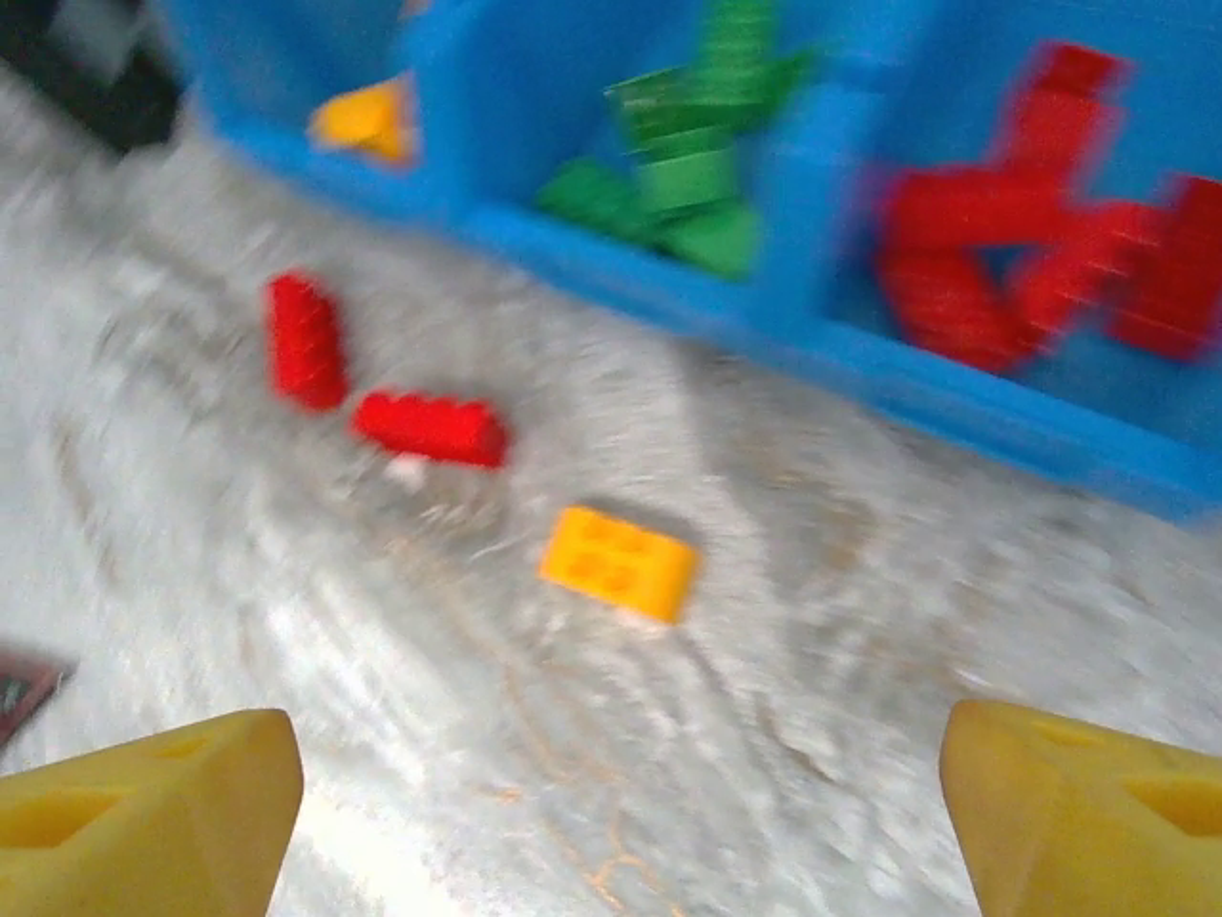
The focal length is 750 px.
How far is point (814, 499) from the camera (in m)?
0.304
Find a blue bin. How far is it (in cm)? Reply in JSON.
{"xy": [566, 52], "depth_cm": 34.6}
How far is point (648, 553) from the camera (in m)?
0.295
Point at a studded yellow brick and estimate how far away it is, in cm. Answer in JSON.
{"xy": [608, 558], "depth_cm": 29.7}
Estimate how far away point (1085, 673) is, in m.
0.264
